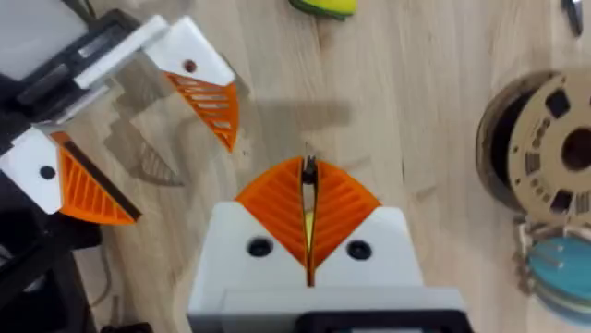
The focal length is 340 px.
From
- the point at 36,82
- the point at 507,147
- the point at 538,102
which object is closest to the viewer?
the point at 36,82

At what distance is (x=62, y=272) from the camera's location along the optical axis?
16.58 inches

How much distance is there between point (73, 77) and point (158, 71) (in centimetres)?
19.0

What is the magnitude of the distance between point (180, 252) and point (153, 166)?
0.119 m

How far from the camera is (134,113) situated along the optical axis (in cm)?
41.1

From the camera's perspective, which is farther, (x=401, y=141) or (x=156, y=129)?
(x=401, y=141)

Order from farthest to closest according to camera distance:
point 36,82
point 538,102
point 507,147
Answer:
point 507,147, point 538,102, point 36,82

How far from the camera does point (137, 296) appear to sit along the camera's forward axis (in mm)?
454

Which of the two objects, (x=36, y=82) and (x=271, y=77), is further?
(x=271, y=77)

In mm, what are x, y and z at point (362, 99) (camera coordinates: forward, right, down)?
(446, 83, -82)

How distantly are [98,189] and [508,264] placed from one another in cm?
56.4

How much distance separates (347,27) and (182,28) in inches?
9.89

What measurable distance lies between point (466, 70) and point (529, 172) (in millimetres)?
154

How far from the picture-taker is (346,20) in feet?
1.396

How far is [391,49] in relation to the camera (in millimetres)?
439

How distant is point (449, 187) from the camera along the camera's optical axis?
48.6cm

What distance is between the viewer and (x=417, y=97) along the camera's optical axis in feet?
1.494

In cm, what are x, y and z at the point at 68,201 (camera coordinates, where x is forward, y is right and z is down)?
(25.4, -17.4, 3.0)

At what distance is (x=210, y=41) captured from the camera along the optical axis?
409mm

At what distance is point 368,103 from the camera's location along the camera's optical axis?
1.470 feet

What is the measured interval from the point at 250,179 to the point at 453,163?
0.287m

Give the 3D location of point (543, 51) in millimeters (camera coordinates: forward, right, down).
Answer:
(467, 338, -153)
